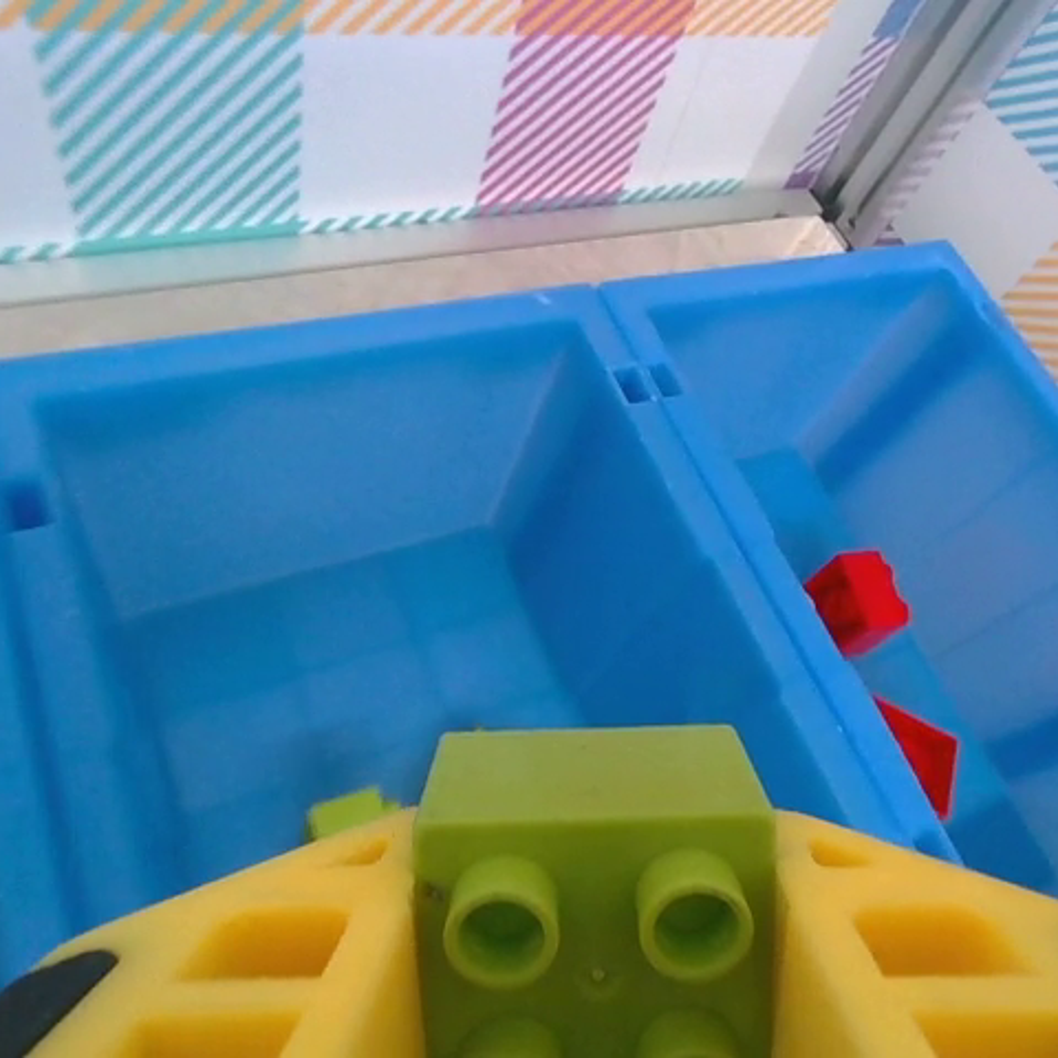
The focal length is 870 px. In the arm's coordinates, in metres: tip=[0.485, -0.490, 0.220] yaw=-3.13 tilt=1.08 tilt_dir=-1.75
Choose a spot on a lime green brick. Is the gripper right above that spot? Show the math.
Lime green brick: pixel (594, 851)
Spot straight below the gripper: (598, 859)
Error right in the image ≈ -0.007 m
Error up in the image ≈ -0.004 m
Image right, in the arm's axes = (cos(yaw), sin(yaw)) = (cos(-3.13), sin(-3.13)) = (-1.000, -0.012)
Image up, in the arm's axes = (-sin(yaw), cos(yaw)) = (0.012, -1.000)
Move = error right × image right + error up × image up = -0.007 × (-1.000, -0.012) + (-0.004) × (0.012, -1.000) = (0.007, 0.004) m
New position = tip + move = (0.485, -0.490) + (0.007, 0.004) = (0.492, -0.486) m
Length of the move = √(0.007² + 0.004²) = 0.008 m
Lined up (within 0.02 m)? 0.008 < 0.02, so yes
